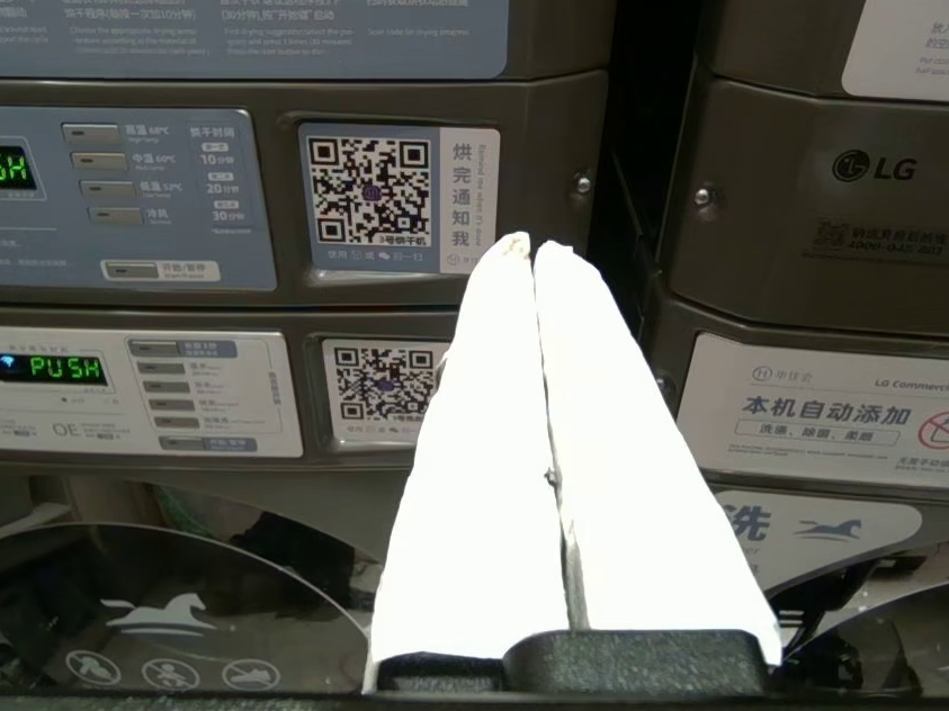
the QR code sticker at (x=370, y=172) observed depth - 37.8 cm
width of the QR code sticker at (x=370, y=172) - 6.2 cm
